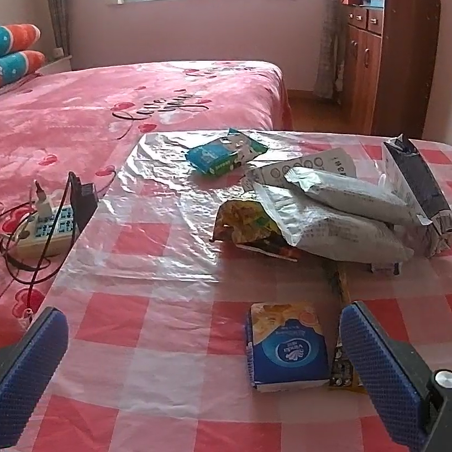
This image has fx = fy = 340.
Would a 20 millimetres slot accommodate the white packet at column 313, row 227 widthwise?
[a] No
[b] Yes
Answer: a
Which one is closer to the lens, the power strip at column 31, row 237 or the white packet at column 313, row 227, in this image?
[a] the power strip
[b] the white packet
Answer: b
